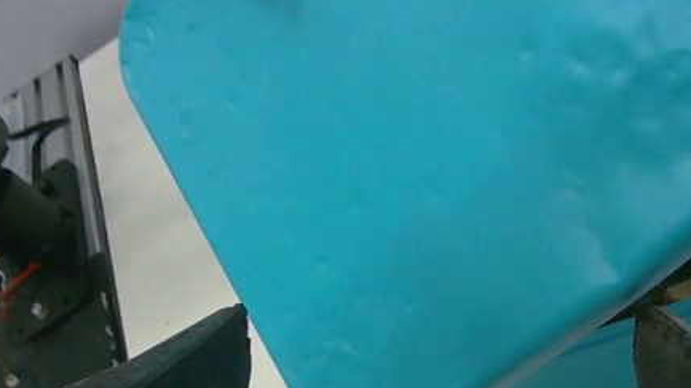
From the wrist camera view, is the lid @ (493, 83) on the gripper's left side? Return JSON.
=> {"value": false}
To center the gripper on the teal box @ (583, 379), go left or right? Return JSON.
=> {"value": "right"}
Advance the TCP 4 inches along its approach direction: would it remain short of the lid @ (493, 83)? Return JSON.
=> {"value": false}
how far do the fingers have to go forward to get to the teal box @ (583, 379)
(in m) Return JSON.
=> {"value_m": 0.059}
